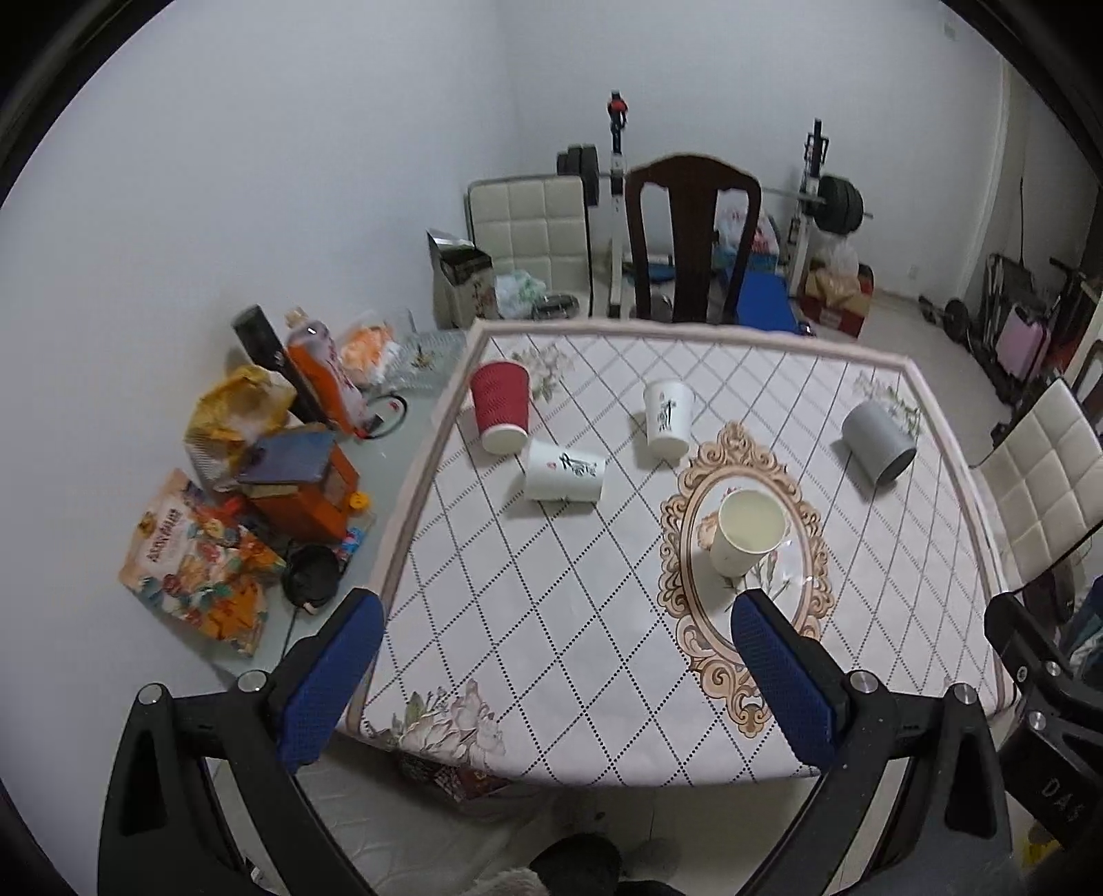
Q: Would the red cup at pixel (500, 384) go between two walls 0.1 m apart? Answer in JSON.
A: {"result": true}
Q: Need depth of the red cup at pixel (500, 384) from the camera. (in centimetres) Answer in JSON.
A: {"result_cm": 53.9}
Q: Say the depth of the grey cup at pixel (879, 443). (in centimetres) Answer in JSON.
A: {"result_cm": 43.2}
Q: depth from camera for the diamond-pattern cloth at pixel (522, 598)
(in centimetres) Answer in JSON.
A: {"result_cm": 43.7}
